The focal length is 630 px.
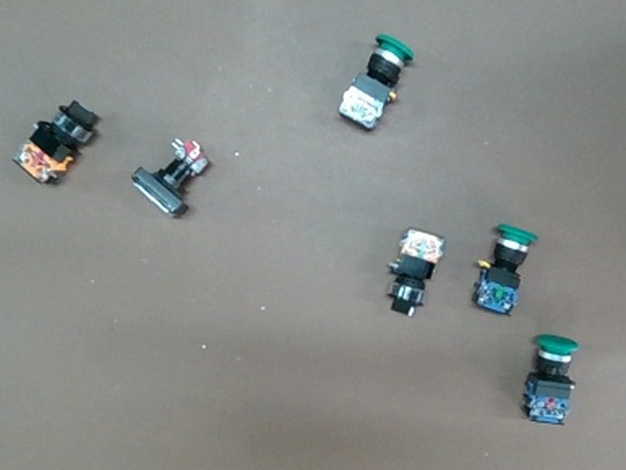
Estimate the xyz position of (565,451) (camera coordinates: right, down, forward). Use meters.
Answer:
(0.244, 0.209, 0.583)

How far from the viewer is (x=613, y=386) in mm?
579

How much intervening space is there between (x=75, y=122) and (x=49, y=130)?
2.4 cm

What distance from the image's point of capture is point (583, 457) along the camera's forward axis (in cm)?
58.2

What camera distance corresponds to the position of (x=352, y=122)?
1.923 feet

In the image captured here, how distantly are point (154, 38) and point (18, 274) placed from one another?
256 mm

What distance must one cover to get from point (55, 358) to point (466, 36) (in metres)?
0.490

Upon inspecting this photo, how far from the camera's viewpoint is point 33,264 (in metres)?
0.603

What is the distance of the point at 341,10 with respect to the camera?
58.4cm

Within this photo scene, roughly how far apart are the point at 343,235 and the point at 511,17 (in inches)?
9.93

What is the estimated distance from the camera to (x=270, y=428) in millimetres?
596

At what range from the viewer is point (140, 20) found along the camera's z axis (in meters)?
0.593

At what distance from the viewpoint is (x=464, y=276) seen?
22.98 inches

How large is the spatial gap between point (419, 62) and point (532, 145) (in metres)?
0.130

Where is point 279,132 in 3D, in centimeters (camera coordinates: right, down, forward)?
(-3.0, -9.4, 58.9)

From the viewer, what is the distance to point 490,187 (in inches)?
22.88

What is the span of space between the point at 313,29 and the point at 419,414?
372 millimetres

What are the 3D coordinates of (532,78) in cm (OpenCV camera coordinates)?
(20.2, -14.4, 57.7)
